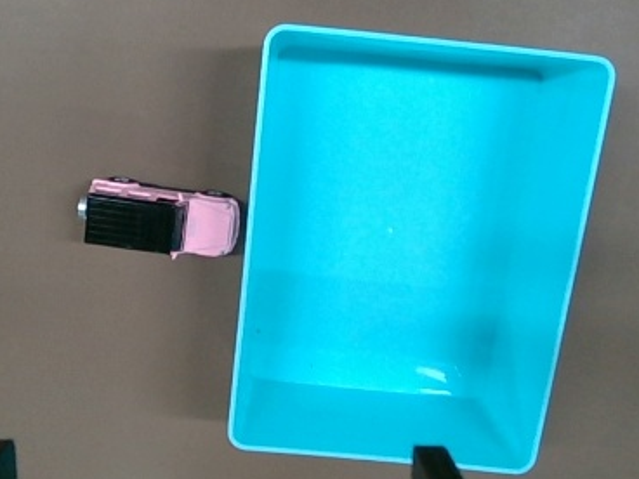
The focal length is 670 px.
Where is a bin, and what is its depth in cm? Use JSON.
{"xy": [573, 228], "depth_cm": 44.6}
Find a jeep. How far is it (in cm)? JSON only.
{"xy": [158, 221], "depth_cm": 52.1}
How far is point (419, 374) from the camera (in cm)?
57.9
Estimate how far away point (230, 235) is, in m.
0.536
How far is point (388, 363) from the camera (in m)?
0.578
